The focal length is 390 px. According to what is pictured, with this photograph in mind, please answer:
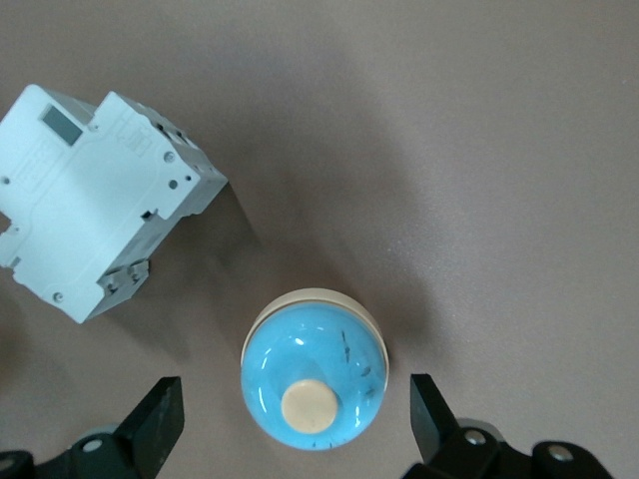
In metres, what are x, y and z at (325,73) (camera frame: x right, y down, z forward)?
(0.002, -0.070, 0.160)

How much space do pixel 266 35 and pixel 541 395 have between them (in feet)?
0.65

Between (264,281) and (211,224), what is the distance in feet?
0.11

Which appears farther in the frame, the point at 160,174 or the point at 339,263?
the point at 339,263

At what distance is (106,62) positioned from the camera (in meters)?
0.16

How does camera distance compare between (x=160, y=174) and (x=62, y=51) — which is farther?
(x=62, y=51)

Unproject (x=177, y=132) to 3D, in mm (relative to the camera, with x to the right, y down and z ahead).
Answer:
(-59, -44, 157)

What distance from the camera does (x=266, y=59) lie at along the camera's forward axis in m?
0.16

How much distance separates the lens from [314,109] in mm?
162

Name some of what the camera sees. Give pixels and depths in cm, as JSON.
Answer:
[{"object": "blue bell", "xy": [315, 381], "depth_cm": 13.4}]

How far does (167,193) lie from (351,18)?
10.2 cm

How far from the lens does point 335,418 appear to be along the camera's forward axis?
5.43 inches

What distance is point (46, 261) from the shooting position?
139 millimetres

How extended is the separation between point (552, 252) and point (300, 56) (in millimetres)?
136

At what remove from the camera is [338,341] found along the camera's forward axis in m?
0.14

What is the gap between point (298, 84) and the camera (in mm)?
161

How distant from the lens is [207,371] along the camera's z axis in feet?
0.59

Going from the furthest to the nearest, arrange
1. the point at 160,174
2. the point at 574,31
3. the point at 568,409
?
the point at 568,409 → the point at 574,31 → the point at 160,174
